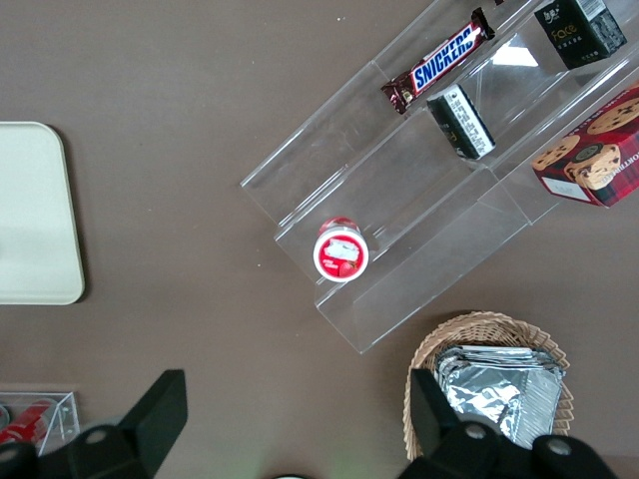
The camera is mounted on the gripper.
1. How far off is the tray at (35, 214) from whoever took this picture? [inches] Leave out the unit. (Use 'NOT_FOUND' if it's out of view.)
21.7
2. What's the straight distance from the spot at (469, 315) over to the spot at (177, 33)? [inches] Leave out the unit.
21.7
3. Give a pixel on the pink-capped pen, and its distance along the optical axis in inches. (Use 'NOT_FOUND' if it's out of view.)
NOT_FOUND
